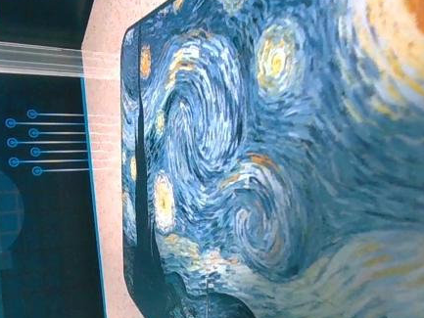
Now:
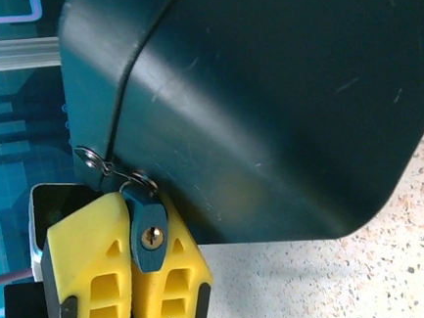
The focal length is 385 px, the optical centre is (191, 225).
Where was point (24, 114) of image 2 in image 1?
out of view
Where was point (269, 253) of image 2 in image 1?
out of view
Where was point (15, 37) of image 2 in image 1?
out of view
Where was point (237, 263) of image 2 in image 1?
out of view
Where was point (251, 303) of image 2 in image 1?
out of view
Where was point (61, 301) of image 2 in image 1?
out of view
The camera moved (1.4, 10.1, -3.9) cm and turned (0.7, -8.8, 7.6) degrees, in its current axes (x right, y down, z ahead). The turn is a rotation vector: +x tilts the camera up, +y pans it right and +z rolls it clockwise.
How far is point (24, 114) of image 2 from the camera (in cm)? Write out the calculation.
Match in image 1: out of view, so can't triangulate
Depth ≈ 76.9 cm
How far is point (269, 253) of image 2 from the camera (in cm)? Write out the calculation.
Match in image 1: out of view, so can't triangulate
Depth ≈ 32.3 cm
